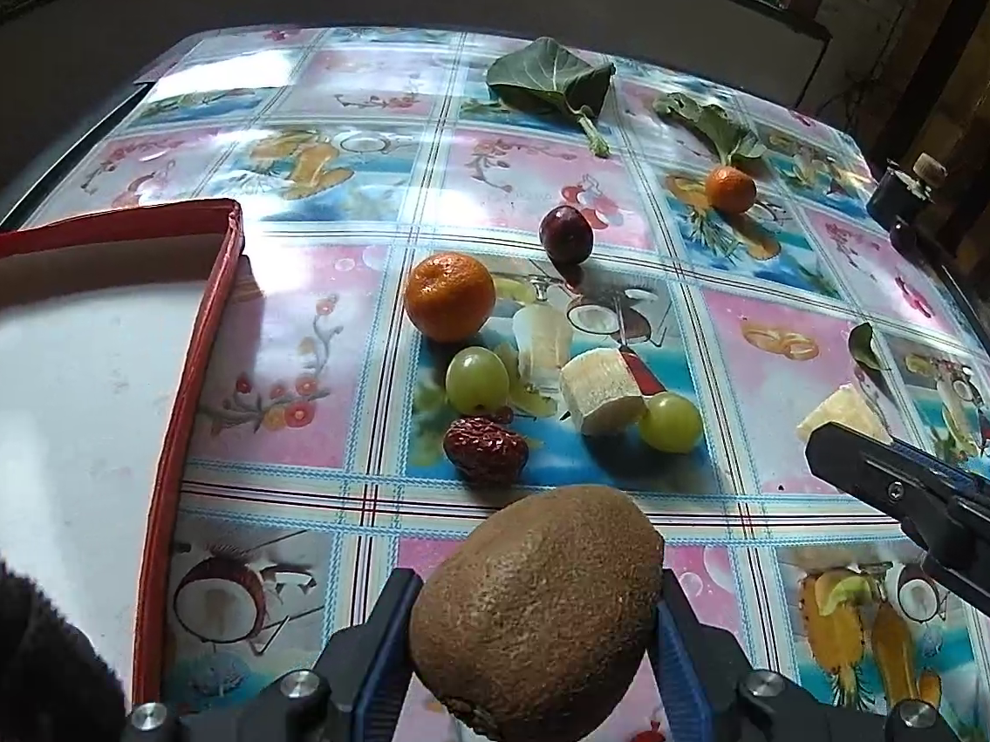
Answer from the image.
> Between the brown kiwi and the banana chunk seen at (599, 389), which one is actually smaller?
banana chunk
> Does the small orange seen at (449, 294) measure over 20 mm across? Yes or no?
Yes
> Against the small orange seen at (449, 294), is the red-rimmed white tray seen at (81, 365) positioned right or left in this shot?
left
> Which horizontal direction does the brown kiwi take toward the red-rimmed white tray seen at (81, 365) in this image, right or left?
left
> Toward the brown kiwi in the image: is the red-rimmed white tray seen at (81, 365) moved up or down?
down
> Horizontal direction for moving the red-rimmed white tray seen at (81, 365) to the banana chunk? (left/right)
right
